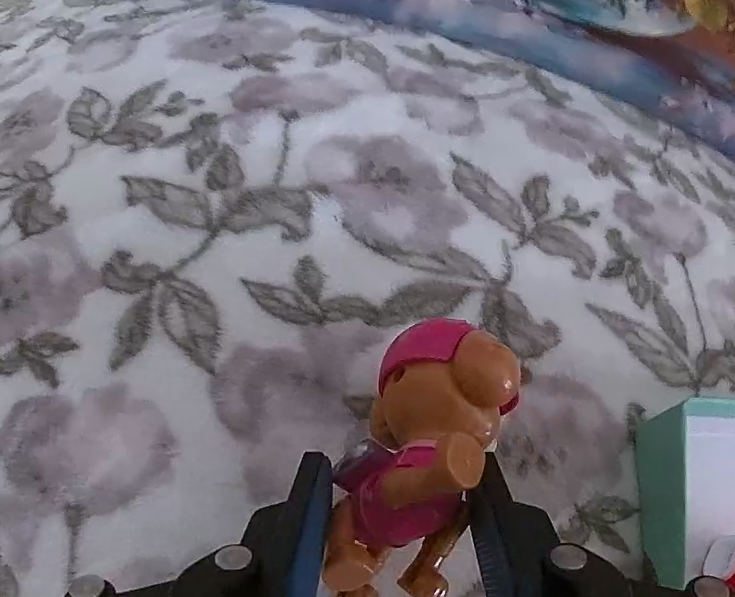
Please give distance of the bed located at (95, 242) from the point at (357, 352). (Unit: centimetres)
11.5
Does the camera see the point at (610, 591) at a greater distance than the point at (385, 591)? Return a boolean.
False
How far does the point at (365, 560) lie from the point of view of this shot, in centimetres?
10.5
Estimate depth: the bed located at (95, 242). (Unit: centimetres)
17.5
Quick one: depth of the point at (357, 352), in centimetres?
16.8
